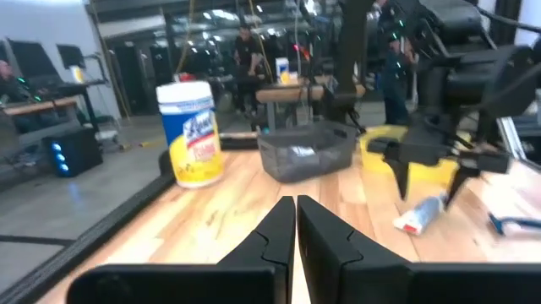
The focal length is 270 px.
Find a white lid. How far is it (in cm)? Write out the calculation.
Location: (177, 92)
Edge pixels: (156, 94), (210, 89)
Size in the image = sqrt((210 - 156)^2 + (94 - 89)^2) = 54 px
Actual size ≈ 10.6 cm
Depth = focal length * actual size / size in the image = 270 * 10.6 / 54 = 53.0 cm
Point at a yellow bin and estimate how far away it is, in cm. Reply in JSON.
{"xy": [436, 174], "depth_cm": 50.3}
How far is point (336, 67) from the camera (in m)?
0.64
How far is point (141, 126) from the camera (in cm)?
520.2
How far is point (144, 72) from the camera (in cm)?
484.1
